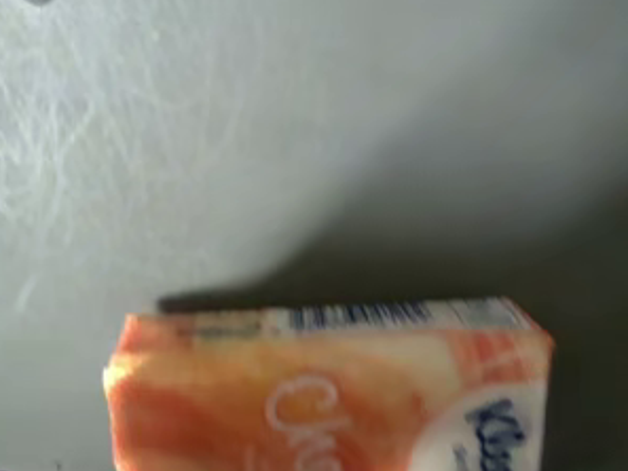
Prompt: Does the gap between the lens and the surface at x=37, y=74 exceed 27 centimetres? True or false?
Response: False

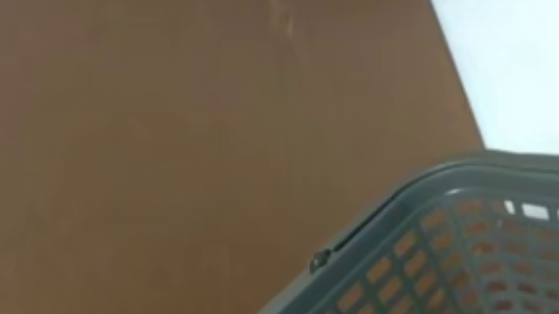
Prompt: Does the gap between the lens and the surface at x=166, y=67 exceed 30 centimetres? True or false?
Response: True

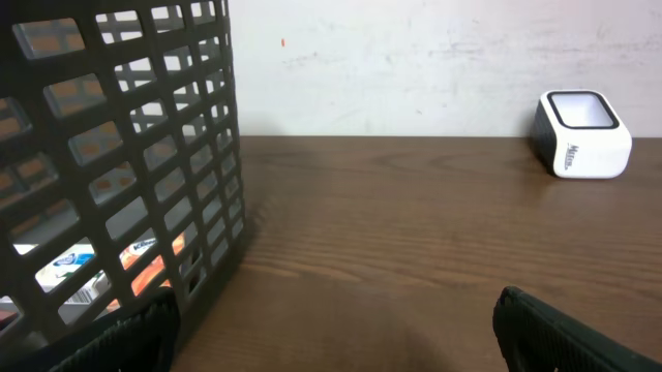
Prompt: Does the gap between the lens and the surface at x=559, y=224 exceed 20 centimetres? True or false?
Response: True

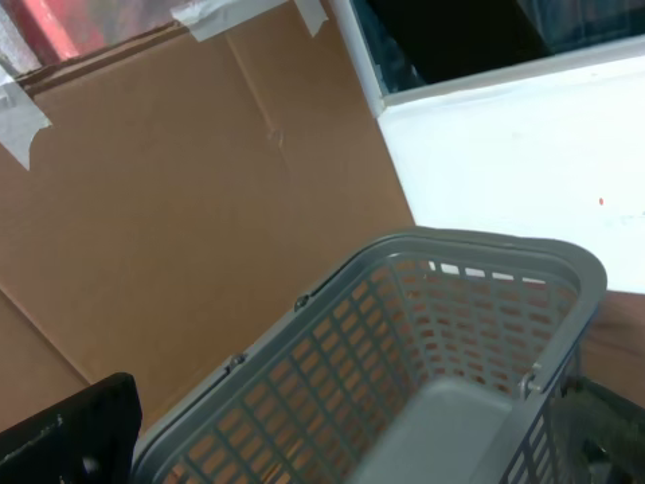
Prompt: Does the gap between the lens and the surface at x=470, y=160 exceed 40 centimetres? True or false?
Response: True

